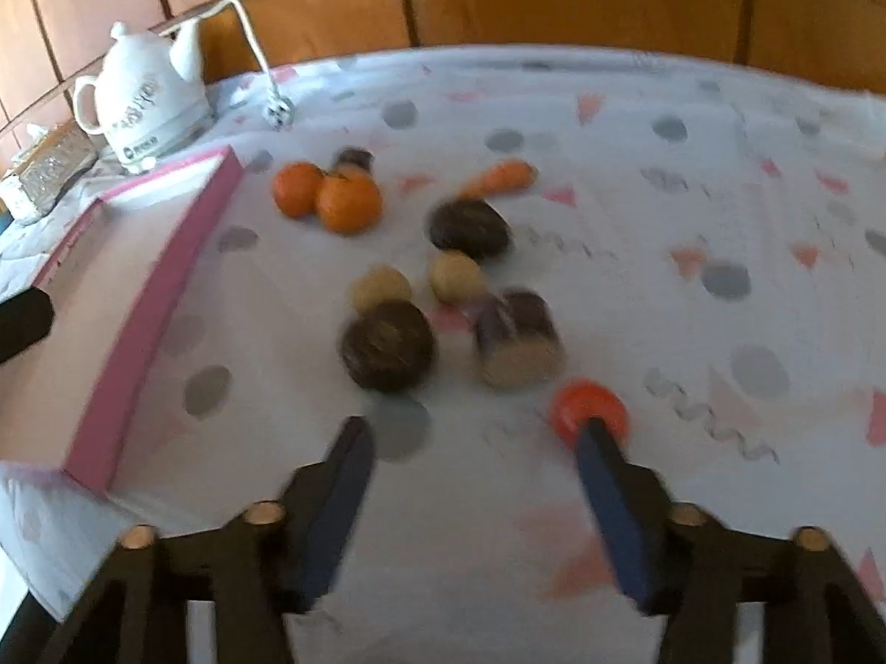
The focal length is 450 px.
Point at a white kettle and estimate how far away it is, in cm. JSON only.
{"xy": [151, 95], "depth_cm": 38.5}
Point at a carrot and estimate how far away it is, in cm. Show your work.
Pixel: (510, 174)
Edge pixels: (467, 182), (537, 171)
Size in the image = sqrt((537 - 467)^2 + (182 - 171)^2) = 71 px
Real size ≈ 4.7 cm
Depth = focal length * real size / size in the image = 450 * 4.7 / 71 = 29.8 cm
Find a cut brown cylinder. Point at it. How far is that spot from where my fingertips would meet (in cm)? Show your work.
Where the fingertips would meet: pixel (477, 429), depth ≈ 12.9 cm
Cut brown cylinder: pixel (518, 347), depth ≈ 16.9 cm
Forward = object depth - fingertip depth = 16.9 - 12.9 = 4.0 cm
Right of the fingertips ≈ 1.6 cm
Down from the fingertips ≈ -2.0 cm
Total distance = sqrt(forward^2 + right^2 + down^2) = sqrt(4.0^2 + 1.6^2 + (-2.0)^2) = 4.7 cm
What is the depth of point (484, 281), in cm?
22.3
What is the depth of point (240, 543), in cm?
6.6
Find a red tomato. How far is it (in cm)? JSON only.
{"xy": [579, 400], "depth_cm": 15.8}
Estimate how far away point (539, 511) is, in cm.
14.9
